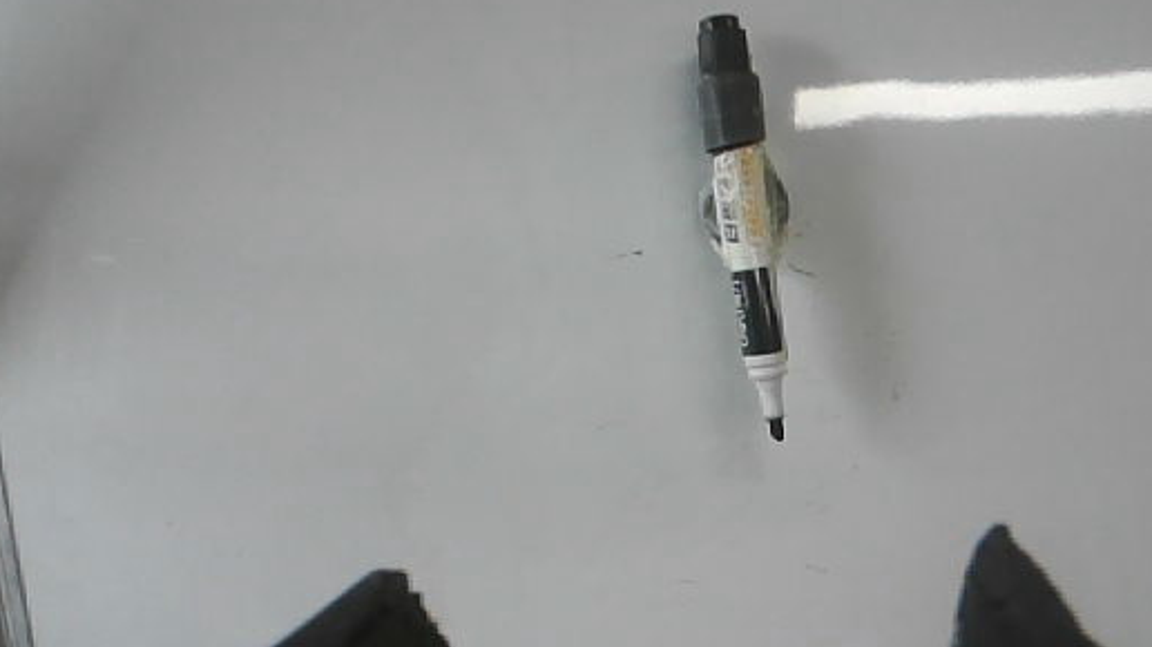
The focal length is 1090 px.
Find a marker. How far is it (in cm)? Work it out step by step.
Location: (731, 99)
Edges: (720, 15), (772, 438)
Apparent size = sqrt((772 - 720)^2 + (438 - 15)^2) = 426 px
True size ≈ 13.6 cm
Distance = focal length * true size / apparent size = 1090 * 13.6 / 426 = 34.8 cm
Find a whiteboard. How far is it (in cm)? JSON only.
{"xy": [365, 293], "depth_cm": 38.2}
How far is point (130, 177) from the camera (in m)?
0.373
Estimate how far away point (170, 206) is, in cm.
37.5
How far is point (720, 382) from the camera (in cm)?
38.7
